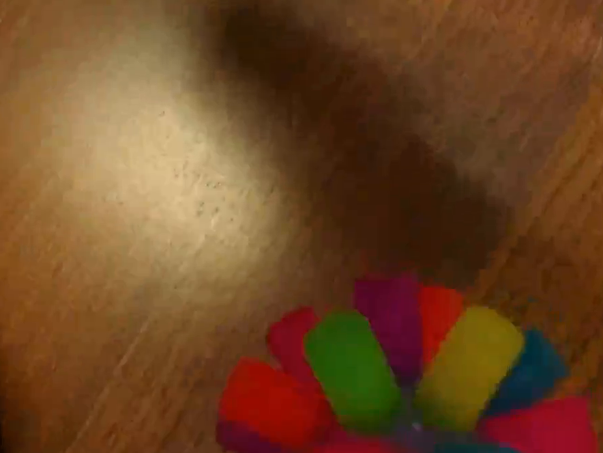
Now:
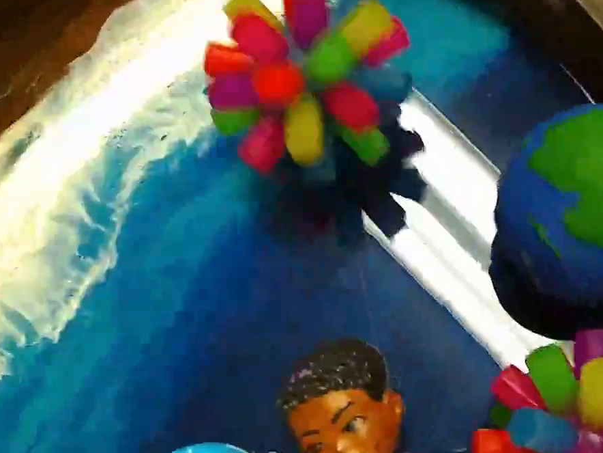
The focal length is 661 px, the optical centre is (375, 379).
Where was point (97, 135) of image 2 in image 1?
out of view
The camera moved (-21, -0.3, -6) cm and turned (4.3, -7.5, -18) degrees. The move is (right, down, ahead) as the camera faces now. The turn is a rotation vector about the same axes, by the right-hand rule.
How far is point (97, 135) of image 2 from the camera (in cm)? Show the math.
Same point in image 1: out of view, so can't triangulate
Depth ~ 28.2 cm
